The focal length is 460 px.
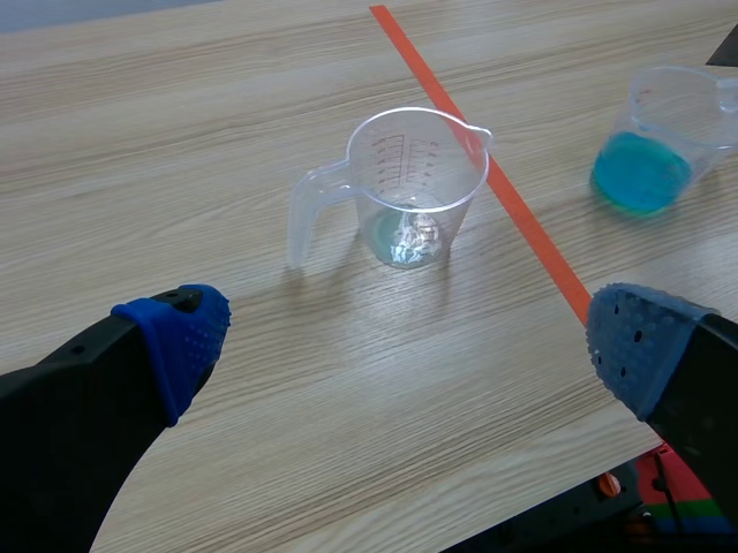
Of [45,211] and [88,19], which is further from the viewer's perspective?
[88,19]

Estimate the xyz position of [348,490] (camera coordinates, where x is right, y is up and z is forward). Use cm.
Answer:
(-1.5, -12.5, 27.5)

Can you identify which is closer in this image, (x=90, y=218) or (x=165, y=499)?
(x=165, y=499)

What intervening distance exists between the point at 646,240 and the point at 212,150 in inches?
15.00

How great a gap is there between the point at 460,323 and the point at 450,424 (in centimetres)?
7.4

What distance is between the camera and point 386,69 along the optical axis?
1.526ft

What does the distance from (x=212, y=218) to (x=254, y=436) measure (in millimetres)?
177

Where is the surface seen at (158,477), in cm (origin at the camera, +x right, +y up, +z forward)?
(-13.0, -11.7, 27.2)

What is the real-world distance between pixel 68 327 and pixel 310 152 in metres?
0.235

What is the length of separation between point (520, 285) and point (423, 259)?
79mm

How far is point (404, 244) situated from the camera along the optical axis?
31.6 centimetres

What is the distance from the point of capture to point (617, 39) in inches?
20.30

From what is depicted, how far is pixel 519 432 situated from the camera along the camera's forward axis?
297 mm

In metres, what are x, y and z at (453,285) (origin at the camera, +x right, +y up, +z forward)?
(0.062, 0.000, 0.348)

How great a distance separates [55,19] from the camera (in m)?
0.479

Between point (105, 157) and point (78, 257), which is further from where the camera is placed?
point (105, 157)

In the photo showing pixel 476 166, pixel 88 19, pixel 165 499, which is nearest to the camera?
pixel 165 499

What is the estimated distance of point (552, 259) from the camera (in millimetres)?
364

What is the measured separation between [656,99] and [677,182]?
0.075 metres

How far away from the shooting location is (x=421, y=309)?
1.103 feet

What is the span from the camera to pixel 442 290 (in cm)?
34.4

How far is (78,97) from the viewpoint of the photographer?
42.1 cm

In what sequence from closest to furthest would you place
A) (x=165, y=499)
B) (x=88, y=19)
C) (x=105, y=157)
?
1. (x=165, y=499)
2. (x=105, y=157)
3. (x=88, y=19)
